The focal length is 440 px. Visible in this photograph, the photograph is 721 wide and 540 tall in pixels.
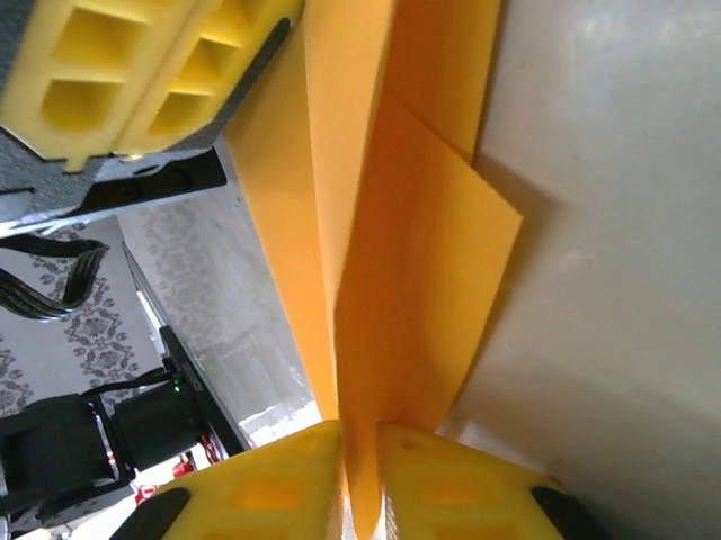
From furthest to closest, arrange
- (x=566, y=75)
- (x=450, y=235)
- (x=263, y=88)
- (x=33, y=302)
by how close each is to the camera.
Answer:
(x=33, y=302)
(x=263, y=88)
(x=450, y=235)
(x=566, y=75)

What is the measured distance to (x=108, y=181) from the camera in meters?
0.097

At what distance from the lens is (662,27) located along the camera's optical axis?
3.7cm

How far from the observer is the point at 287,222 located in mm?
103

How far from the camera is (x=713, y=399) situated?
4.3 centimetres

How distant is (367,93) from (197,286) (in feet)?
0.694

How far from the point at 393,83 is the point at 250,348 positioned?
152 mm

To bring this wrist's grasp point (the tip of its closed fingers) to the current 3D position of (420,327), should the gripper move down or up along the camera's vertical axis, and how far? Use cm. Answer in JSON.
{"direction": "up", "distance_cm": 2.6}

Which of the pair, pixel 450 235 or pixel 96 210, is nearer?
pixel 450 235

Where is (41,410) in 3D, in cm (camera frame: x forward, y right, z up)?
(32.4, -23.7, -10.0)

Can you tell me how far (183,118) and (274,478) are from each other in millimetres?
66

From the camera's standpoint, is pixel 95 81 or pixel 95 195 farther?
pixel 95 195

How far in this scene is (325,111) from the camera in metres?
0.069

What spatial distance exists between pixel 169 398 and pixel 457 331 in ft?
1.175

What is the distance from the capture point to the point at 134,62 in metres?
0.062

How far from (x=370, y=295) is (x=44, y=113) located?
55mm

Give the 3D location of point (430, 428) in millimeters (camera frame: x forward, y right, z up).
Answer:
(85, 14, -30)

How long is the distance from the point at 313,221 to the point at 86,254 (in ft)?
0.282

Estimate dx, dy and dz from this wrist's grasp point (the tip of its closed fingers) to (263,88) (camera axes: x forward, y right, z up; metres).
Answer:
(0.000, -0.021, 0.075)

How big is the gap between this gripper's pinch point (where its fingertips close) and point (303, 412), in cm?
7.0

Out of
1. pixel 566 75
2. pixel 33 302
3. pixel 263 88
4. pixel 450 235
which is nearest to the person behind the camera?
pixel 566 75

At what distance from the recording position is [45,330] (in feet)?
1.916

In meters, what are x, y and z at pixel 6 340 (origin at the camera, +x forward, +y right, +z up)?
(0.559, -0.452, -0.084)

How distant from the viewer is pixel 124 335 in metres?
0.651

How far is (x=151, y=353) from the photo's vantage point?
688mm

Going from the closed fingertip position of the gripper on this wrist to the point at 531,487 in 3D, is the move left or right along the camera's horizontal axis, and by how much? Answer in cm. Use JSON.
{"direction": "right", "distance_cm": 2.4}
